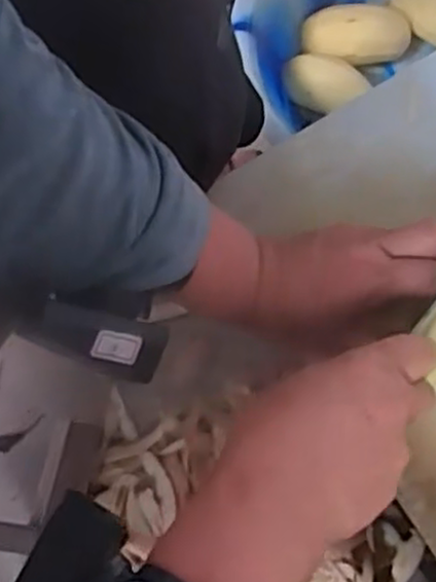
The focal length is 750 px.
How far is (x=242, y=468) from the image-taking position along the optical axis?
0.318 metres

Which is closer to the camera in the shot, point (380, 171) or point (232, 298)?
point (232, 298)

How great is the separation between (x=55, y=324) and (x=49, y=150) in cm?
9.5

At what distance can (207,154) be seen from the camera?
41.2cm

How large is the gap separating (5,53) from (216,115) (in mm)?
141

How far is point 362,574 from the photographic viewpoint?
658 millimetres

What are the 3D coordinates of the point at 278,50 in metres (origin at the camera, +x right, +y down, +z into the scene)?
(0.066, -0.264, 0.802)

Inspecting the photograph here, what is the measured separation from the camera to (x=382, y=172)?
0.497 metres

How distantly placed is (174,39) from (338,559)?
0.474m

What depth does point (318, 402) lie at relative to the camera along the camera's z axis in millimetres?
343

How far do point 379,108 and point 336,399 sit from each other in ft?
0.844

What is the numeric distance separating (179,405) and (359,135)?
0.357 meters

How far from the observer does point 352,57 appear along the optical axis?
78.7cm

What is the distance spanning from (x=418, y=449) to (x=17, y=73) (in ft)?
1.001

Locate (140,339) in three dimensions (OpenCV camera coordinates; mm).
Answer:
(-38, 24, 386)

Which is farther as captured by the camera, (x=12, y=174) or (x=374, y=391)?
(x=374, y=391)

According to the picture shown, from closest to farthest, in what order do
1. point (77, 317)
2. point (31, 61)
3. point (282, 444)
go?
point (31, 61) → point (282, 444) → point (77, 317)

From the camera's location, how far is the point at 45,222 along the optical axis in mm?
319

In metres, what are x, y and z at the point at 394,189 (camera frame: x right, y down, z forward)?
(0.118, -0.068, 0.490)

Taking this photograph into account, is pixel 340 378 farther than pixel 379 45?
No

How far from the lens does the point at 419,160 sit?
1.631 ft

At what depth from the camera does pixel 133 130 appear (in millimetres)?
350

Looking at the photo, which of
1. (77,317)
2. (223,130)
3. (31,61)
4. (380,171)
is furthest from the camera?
(380,171)
